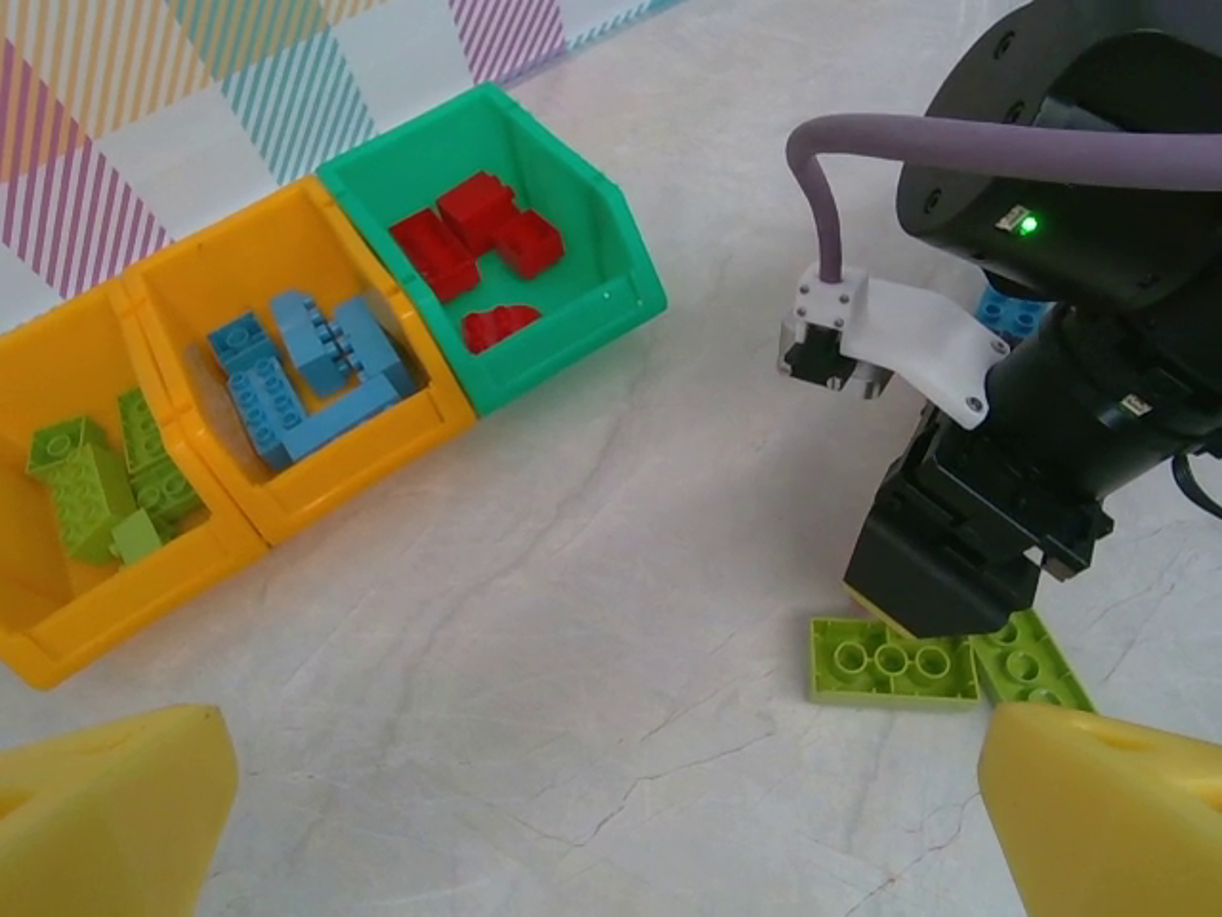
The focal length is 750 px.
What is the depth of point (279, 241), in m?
0.438
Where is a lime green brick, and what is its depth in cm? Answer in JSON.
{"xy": [1020, 660], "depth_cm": 30.8}
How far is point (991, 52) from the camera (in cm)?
18.4
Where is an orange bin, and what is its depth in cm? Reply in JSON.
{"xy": [291, 239], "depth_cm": 44.0}
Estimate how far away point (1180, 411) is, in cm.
20.8
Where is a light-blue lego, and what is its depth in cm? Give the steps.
Position in the image: (239, 342)
Endpoints: (218, 356), (266, 332)
Size in the image = √((266 − 218)² + (356 − 332)²) = 54 px
Actual size ≈ 3.1 cm
Distance = focal length × actual size / size in the image = 750 × 3.1 / 54 = 43.1 cm
